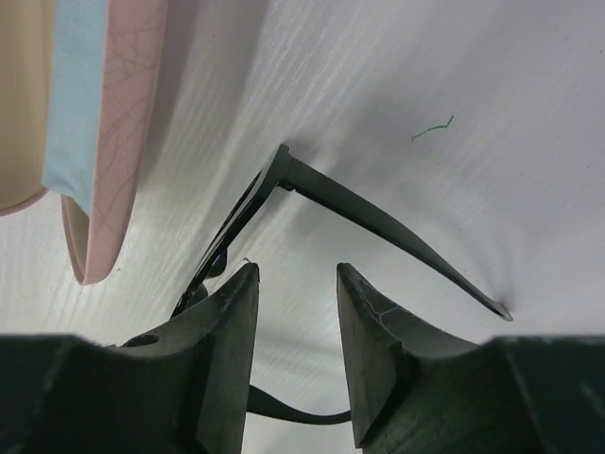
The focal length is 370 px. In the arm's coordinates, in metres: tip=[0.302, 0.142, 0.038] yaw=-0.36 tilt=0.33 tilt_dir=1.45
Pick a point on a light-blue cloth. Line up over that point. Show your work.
Light-blue cloth: at (78, 28)
Going straight down, the gripper lands at: (303, 230)
Gap right in the picture ≈ -0.072 m
Gap up in the picture ≈ 0.085 m
Picture right, in the arm's axes = (cos(yaw), sin(yaw)) = (cos(-0.36), sin(-0.36)) = (0.936, -0.352)
Picture up, in the arm's axes = (-sin(yaw), cos(yaw)) = (0.352, 0.936)
Move = gap right * picture right + gap up * picture up = -0.072 * (0.936, -0.352) + 0.085 * (0.352, 0.936) = (-0.037, 0.105) m
New position = tip + move = (0.302, 0.142) + (-0.037, 0.105) = (0.265, 0.247) m
Length of the move = sqrt((-0.037)^2 + 0.105^2) = 0.111 m
Lined up before moving (within 0.02 m)? 0.111 >= 0.02, so no
